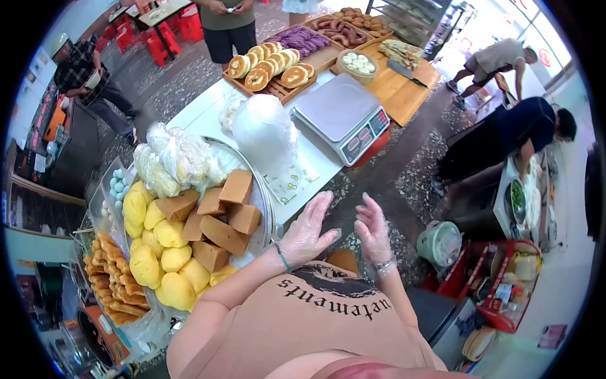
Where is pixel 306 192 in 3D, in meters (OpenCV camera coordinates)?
(0.012, 0.011, 0.738)

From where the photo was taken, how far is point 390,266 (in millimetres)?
365

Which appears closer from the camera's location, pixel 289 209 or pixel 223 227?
pixel 223 227

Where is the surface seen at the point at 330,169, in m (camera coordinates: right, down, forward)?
(0.107, -0.076, 0.762)

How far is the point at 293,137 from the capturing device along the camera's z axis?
0.574 meters

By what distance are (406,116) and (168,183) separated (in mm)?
1017

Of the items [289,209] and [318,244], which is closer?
[318,244]

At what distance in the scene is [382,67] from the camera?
0.897 metres

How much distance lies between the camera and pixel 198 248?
45.3cm

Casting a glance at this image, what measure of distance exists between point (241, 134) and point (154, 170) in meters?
0.255

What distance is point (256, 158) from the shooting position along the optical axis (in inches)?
21.32

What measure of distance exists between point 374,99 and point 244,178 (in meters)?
0.640

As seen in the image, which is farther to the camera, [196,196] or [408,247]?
[408,247]

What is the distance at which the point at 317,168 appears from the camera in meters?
0.757

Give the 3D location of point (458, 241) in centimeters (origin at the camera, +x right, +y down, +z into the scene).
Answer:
(115.2, 37.7, 107.7)

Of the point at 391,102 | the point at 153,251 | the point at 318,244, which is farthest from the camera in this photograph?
the point at 391,102

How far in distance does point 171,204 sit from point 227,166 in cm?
20.0

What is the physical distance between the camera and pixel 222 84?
2.774 feet

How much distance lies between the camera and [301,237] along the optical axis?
1.144 ft

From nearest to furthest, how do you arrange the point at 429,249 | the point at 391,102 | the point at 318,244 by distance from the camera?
the point at 318,244 → the point at 391,102 → the point at 429,249

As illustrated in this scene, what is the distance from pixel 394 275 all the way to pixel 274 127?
1.485 ft

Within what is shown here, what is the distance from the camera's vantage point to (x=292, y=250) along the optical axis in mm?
337

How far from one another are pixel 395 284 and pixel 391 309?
0.328ft
